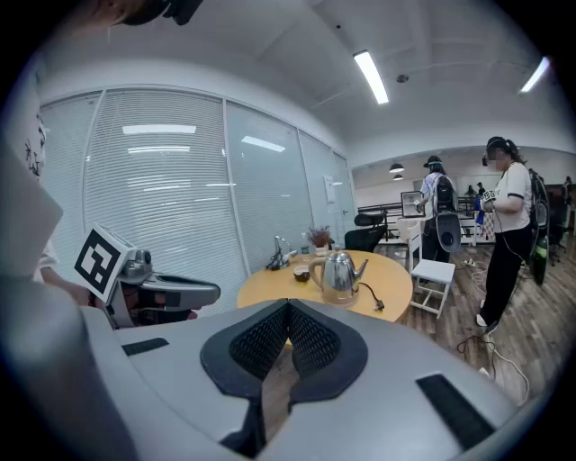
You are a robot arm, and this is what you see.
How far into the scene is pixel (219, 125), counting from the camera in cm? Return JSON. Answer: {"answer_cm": 93.7}
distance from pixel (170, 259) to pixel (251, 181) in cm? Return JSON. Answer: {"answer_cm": 90.4}
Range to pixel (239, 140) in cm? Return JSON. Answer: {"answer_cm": 108.4}
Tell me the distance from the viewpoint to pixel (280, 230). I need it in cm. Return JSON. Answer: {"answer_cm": 141.2}
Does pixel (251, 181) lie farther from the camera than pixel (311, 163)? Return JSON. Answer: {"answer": false}
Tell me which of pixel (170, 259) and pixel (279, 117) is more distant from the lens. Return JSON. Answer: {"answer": "pixel (279, 117)"}
